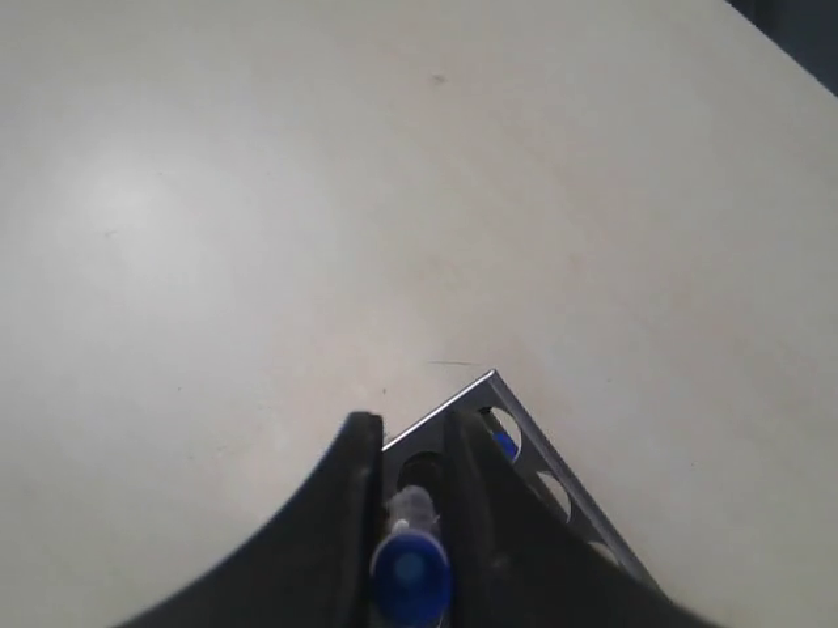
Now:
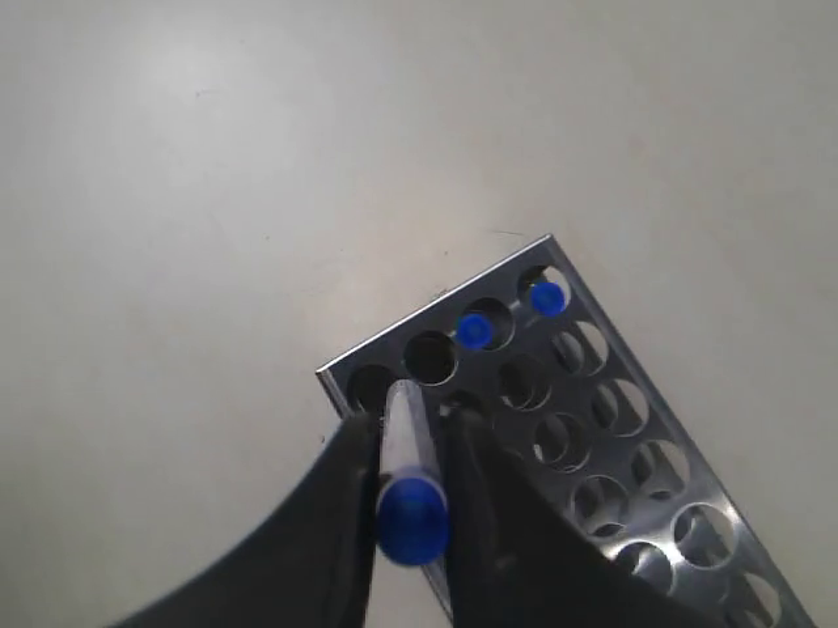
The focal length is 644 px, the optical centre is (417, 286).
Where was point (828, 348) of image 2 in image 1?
[805, 473]
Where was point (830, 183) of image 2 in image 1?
[776, 294]
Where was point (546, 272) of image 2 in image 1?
[493, 413]
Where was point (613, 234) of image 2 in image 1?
[562, 360]
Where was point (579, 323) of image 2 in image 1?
[539, 475]
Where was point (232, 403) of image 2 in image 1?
[130, 597]
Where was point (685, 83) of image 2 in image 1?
[616, 201]
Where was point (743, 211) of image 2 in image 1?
[693, 328]
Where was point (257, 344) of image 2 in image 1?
[162, 519]
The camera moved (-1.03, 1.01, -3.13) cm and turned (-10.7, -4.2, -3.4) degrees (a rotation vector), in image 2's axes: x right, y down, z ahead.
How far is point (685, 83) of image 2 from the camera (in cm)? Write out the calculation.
In image 1: (616, 201)
Lens distortion: small
Without the rotation = (616, 201) rotated by (10.7, 4.2, 3.4) degrees = (688, 84)
Disparity in x = 688 - 685 = 3 px, too small to triangulate
Depth by eye ≈ 37.0 cm
